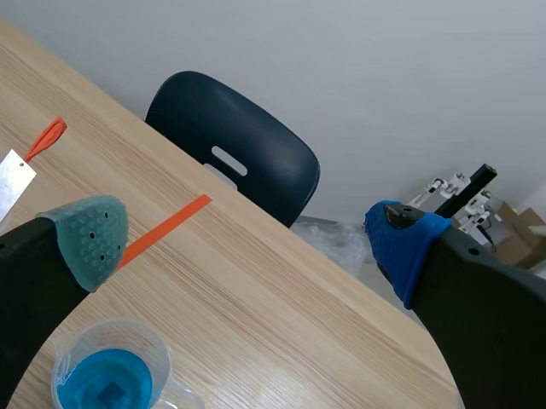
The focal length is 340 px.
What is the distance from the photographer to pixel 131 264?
44.9 cm

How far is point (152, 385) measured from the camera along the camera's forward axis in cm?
33.2

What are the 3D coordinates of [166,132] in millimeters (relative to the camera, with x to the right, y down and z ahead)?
(-271, -171, 810)

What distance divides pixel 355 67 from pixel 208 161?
717 mm

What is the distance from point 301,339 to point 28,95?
2.029 feet

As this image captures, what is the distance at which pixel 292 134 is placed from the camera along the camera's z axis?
769mm

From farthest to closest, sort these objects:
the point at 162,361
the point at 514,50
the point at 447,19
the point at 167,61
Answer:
the point at 514,50 → the point at 447,19 → the point at 167,61 → the point at 162,361

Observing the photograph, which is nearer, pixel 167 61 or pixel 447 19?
pixel 167 61

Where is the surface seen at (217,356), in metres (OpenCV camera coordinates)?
(-0.076, 0.193, 0.415)

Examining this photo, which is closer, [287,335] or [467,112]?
[287,335]

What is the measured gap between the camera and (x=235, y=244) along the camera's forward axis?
1.826ft

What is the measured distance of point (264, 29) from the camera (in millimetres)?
1068

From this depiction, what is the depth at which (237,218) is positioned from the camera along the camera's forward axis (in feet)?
1.974

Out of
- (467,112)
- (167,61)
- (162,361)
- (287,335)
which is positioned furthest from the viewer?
(467,112)

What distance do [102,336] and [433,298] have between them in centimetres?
32.1

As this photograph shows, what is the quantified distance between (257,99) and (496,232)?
1.805 meters

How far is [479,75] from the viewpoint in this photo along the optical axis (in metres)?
1.335

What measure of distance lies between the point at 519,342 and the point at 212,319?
1.394 ft

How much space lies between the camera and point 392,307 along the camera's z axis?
62.2 cm

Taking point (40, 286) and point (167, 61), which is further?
point (167, 61)

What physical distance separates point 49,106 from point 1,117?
7.9 centimetres

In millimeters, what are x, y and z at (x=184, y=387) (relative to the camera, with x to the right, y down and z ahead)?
(-106, 209, 373)

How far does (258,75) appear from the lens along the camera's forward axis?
46.15 inches
